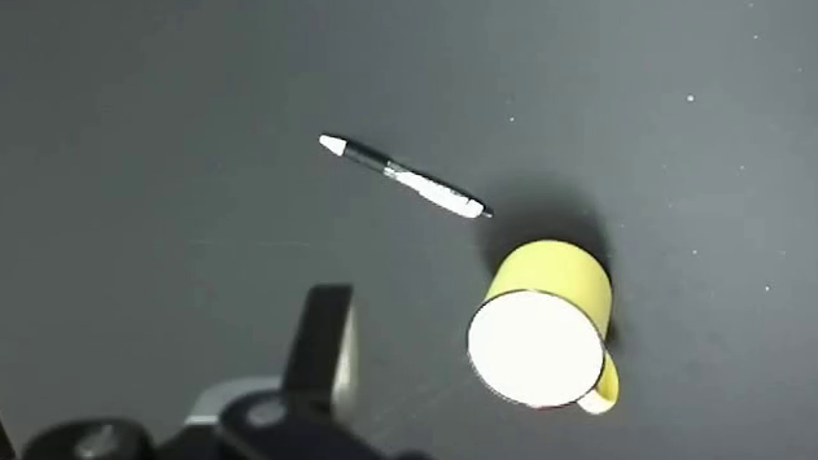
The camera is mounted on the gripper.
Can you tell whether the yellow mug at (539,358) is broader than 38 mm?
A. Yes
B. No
A
